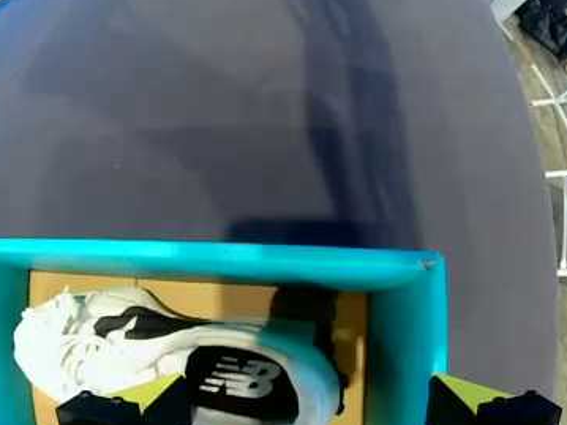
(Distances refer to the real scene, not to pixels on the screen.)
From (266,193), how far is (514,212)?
267 mm

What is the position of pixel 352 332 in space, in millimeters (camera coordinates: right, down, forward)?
(59, 102, 269)

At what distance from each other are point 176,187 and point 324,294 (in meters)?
0.17

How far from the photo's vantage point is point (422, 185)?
0.31m

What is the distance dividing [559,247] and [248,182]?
1.41m

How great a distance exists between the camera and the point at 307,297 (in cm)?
27.8

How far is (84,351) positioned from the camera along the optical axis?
19.0 cm

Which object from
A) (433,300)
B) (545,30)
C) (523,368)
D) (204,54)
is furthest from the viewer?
(545,30)

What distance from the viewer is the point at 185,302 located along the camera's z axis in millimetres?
279

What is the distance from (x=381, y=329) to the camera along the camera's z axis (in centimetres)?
23.2

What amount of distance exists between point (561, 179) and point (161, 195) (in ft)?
5.30

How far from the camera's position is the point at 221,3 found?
1.272ft

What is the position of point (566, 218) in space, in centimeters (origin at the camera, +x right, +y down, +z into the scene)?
(123.1, -1.6, 108.2)

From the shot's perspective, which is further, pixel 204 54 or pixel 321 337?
pixel 204 54

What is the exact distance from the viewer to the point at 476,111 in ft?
1.11

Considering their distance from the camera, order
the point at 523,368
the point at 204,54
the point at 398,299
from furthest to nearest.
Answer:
the point at 204,54 > the point at 523,368 > the point at 398,299

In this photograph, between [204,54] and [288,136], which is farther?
[204,54]

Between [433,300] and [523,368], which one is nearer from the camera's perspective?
[433,300]

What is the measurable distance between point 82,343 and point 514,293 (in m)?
0.39

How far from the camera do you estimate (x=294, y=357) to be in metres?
0.18

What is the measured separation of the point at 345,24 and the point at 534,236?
0.34 m

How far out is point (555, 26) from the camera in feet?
4.12

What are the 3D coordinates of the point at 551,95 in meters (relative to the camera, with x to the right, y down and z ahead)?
(1.375, -0.676, 1.259)
